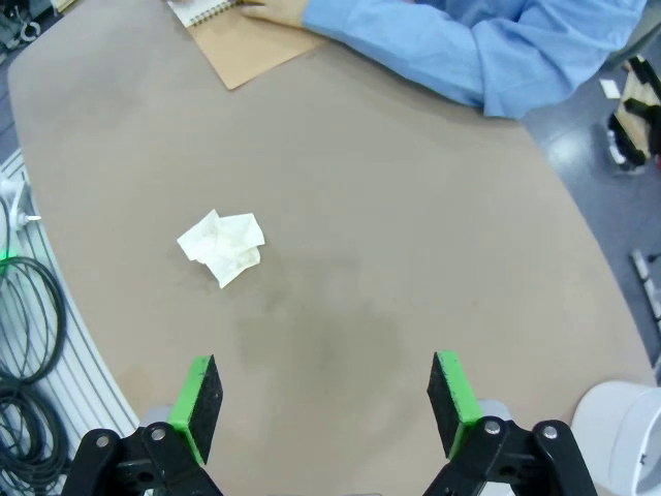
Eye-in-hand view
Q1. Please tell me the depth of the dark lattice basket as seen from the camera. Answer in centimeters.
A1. I'd need a view that shows the dark lattice basket, and this one doesn't.

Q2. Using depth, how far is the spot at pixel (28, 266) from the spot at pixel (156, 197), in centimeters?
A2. The distance is about 35.0cm.

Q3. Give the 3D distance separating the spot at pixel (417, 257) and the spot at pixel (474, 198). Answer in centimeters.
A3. 10.1cm or so.

